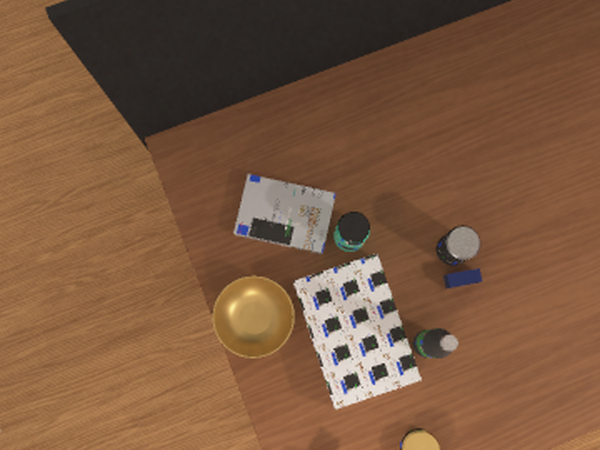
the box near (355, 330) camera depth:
1.40 m
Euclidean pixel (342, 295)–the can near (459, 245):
0.27 m
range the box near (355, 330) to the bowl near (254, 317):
0.23 m
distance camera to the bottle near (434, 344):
1.29 m
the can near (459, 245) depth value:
1.38 m
